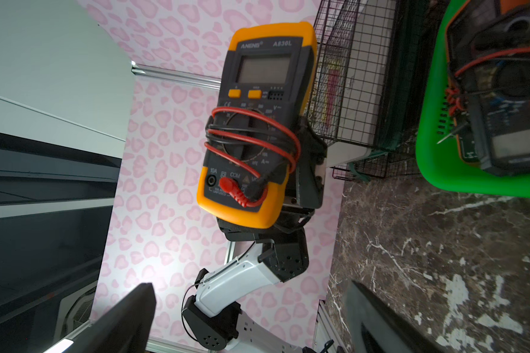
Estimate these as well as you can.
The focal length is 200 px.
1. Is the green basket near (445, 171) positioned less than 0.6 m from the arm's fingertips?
Yep
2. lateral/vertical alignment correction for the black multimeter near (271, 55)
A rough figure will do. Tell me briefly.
0.02 m to the right and 0.10 m up.
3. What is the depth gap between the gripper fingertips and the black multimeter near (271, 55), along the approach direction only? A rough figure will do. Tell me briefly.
Looks like 0.11 m.
